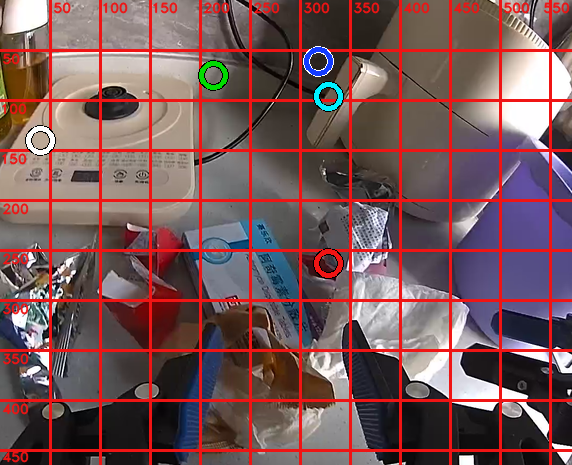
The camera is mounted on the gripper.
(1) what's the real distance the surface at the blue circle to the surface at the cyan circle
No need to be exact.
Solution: The estimated distance from the surface at the cyan circle to the surface at the blue circle is 5 inches.
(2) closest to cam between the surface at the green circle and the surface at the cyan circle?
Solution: Comparing the surface at the green circle and the surface at the cyan circle, the smaller distance from the camera belongs to the surface at the cyan circle.
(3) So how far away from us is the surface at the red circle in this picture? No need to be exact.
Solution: The scene depth at the surface at the red circle is 9 inches.
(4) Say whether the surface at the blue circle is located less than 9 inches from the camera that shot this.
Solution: no
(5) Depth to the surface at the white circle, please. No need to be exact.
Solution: In camera coordinates, the surface at the white circle has a depth of 9 inches.
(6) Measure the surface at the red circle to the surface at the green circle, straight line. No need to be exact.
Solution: The surface at the red circle and the surface at the green circle are 11 inches apart.
